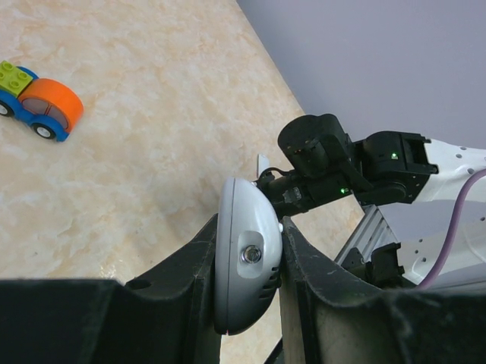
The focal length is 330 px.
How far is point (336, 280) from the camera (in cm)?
8.1
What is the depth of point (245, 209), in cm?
9.5
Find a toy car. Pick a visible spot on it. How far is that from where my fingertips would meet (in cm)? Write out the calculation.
Where the fingertips would meet: at (250, 224), depth ≈ 14.9 cm
Toy car: at (33, 98), depth ≈ 36.2 cm
Ahead = object depth - fingertip depth = 36.2 - 14.9 = 21.3 cm
Right of the fingertips ≈ -24.2 cm
Down from the fingertips ≈ -11.2 cm
Distance = sqrt(ahead^2 + right^2 + down^2) = sqrt(21.3^2 + (-24.2)^2 + (-11.2)^2) = 34.1 cm
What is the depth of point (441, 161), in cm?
36.7
